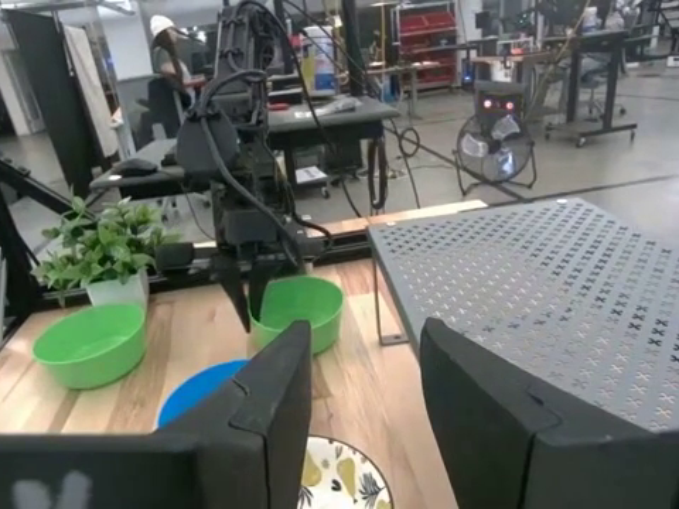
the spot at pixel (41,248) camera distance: 632 millimeters
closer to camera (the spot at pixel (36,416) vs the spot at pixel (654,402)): the spot at pixel (654,402)
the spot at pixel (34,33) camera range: 3234 millimeters
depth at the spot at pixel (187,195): 1130 millimeters
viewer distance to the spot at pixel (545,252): 357 millimeters
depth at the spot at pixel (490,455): 72 millimeters
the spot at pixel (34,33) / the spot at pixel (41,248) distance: 3539 millimeters
